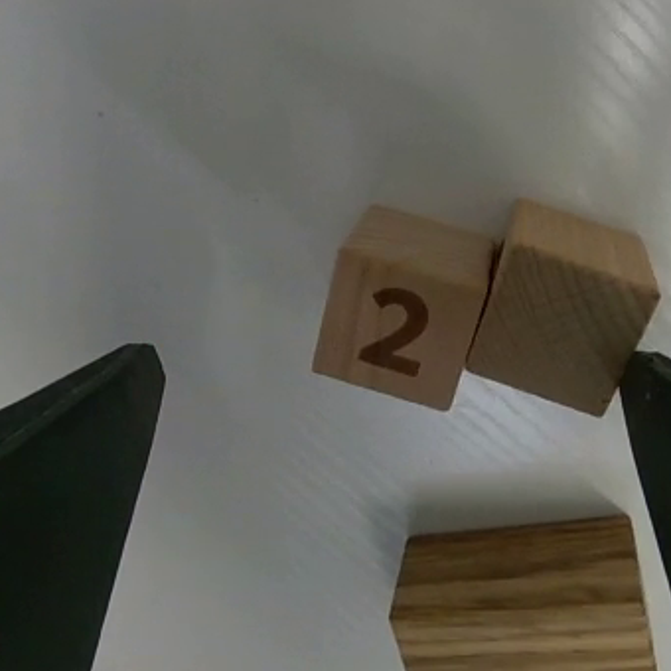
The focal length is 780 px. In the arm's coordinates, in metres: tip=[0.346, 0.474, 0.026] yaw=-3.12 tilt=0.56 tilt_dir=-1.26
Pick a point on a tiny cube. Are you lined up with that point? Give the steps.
Tiny cube: at (413, 275)
Going straight down, the gripper lands at: (393, 345)
Error right in the image: about 0.003 m
Error up in the image: about 0.016 m
Image right, in the arm's axes = (cos(yaw), sin(yaw)) = (cos(-3.12), sin(-3.12)) = (-1.000, -0.022)
Image up, in the arm's axes = (-sin(yaw), cos(yaw)) = (0.022, -1.000)
Move = error right * image right + error up * image up = 0.003 * (-1.000, -0.022) + 0.016 * (0.022, -1.000) = (-0.003, -0.016) m
Target = tip + move = (0.346, 0.474) + (-0.003, -0.016) = (0.343, 0.458) m
Length of the move = sqrt((-0.003)^2 + (-0.016)^2) = 0.016 m
Lined up (within 0.02 m)? 0.016 < 0.02, so yes
